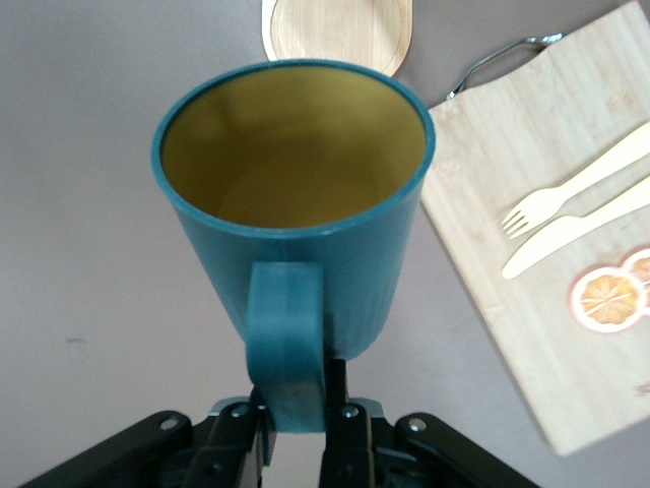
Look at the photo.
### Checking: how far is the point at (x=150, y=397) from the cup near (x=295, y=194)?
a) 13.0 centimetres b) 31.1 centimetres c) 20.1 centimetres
b

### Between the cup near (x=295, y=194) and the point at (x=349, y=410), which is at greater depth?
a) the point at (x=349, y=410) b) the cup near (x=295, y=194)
b

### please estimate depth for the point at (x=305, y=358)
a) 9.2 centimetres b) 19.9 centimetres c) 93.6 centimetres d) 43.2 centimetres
a

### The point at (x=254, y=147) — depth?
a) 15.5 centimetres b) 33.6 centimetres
a

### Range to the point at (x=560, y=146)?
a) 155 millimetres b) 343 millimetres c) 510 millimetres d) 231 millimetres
b

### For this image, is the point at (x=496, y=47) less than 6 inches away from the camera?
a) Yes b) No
b

